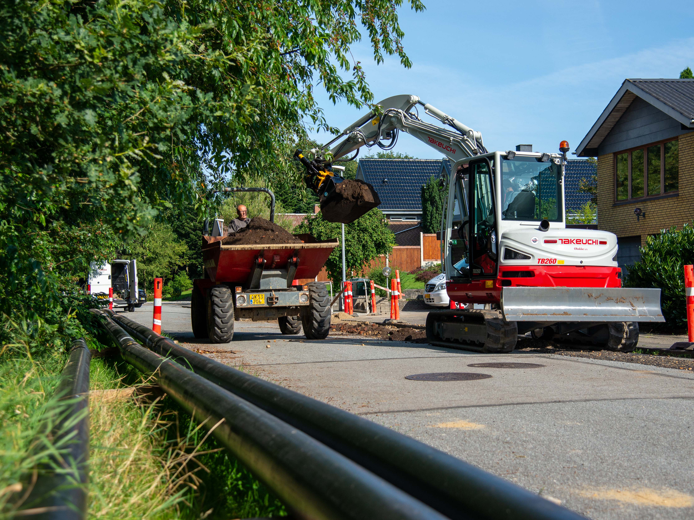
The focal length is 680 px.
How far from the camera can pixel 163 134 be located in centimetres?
438

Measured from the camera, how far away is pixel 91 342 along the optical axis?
867 centimetres

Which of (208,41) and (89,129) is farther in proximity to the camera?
(208,41)

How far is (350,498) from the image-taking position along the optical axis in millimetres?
1930

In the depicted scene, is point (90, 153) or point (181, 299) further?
point (181, 299)

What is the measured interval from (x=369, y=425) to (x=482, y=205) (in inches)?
348

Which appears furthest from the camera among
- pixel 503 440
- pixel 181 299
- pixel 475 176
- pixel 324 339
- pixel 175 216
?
pixel 181 299

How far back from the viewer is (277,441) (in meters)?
2.55

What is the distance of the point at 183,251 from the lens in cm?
5981

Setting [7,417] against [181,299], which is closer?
[7,417]

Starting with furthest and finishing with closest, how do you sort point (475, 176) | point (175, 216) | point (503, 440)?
point (475, 176) → point (175, 216) → point (503, 440)

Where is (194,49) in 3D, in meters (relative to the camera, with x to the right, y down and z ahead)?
(-1.47, -2.04, 6.66)

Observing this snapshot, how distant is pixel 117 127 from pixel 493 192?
7719 mm

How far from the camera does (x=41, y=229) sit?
7.93 m

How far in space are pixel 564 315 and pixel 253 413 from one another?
7.87m

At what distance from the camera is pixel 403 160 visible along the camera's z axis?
61712 millimetres

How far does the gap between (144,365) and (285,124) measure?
4410 mm

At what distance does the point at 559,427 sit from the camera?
16.8 ft

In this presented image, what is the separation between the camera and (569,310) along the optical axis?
33.0ft

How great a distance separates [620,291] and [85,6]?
8.32 m

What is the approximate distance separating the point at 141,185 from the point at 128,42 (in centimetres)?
279

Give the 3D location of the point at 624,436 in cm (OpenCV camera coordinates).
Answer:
(198, 126, 485)

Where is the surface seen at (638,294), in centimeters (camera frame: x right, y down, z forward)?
(450, 53, 1049)
